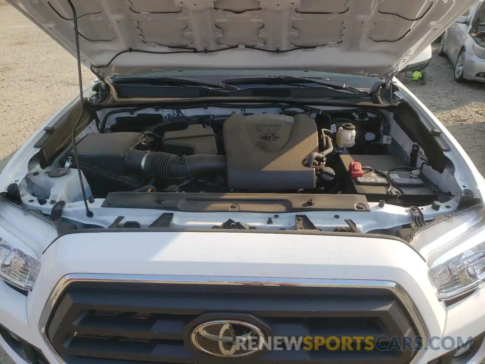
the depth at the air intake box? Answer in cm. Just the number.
184
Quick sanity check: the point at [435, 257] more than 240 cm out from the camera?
No
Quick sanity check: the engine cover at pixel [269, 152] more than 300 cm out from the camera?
No
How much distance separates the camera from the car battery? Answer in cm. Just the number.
175
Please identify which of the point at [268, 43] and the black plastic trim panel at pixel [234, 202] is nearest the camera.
black plastic trim panel at pixel [234, 202]
